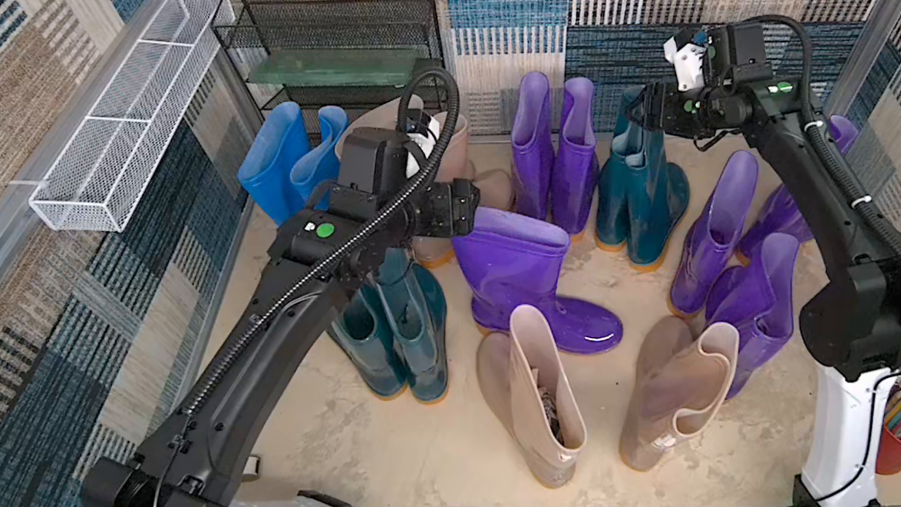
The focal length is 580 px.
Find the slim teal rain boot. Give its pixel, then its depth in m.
(368, 339), 0.664 m
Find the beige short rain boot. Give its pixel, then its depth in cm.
(522, 365), 63.9 cm
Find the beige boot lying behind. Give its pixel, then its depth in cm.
(699, 369), 65.4 cm
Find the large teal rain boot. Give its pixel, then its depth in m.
(420, 335), 0.664 m
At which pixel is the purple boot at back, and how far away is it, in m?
(576, 169), 0.882 m
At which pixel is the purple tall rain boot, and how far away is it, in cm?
(533, 148), 86.4 cm
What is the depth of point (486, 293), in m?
0.87
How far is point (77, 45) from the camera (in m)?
0.75
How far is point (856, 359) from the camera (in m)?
0.56
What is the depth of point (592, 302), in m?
0.99
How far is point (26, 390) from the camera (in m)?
0.67
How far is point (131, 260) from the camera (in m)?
0.85
